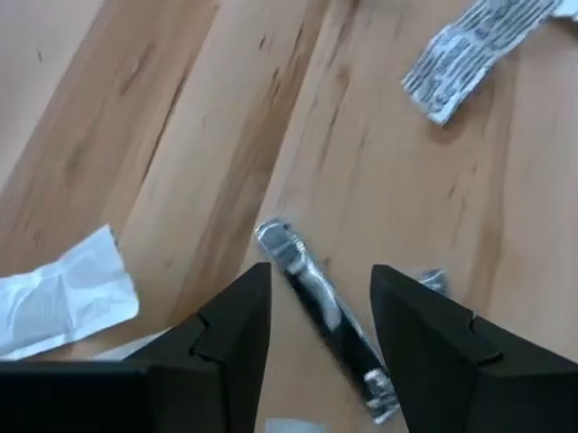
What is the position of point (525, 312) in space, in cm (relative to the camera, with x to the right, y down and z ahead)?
(9.5, 3.9, 15.6)

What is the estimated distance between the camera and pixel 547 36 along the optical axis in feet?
0.64

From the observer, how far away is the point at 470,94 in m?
0.18

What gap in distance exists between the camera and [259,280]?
0.09 metres

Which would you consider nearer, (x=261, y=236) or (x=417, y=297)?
(x=417, y=297)

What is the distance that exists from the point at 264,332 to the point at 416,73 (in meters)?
0.14

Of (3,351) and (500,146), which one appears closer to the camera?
(3,351)

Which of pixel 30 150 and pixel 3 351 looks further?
pixel 30 150

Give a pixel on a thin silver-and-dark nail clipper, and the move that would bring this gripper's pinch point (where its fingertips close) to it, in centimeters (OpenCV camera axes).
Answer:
(313,300), offset (-0.1, 1.0, 3.2)

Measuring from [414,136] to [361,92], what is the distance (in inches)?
1.17

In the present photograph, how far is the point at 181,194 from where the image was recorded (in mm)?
144

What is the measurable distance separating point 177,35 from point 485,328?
154mm

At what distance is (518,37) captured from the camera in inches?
7.04

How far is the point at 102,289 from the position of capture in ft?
0.41

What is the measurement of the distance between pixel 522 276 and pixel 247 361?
0.440ft

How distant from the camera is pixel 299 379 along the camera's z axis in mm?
135

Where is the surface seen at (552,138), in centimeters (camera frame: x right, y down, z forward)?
(12.2, -3.6, 18.0)

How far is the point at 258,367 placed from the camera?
86mm
